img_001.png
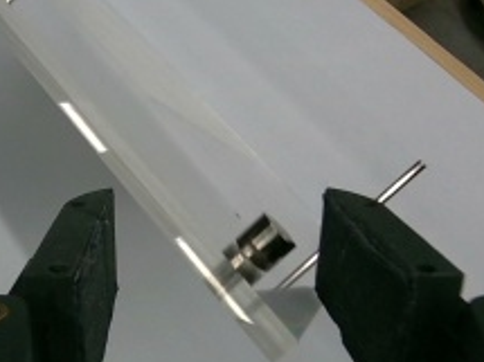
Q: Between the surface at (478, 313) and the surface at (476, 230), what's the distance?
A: 12.0 in
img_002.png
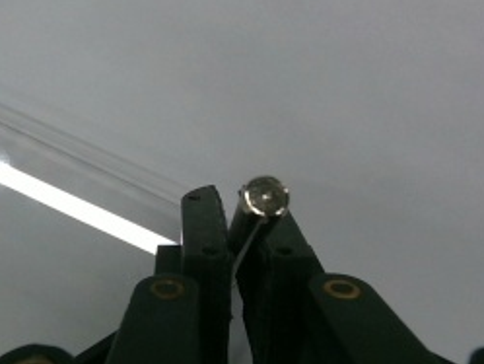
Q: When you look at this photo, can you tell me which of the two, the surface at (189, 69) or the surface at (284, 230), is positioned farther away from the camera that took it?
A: the surface at (189, 69)
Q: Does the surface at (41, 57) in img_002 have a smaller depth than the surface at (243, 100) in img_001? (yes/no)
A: yes
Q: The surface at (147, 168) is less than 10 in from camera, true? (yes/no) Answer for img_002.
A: yes
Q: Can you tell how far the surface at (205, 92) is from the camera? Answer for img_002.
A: 5.4 in
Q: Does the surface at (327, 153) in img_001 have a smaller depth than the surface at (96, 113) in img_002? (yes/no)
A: no
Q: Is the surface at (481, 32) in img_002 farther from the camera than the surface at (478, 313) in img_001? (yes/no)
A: yes
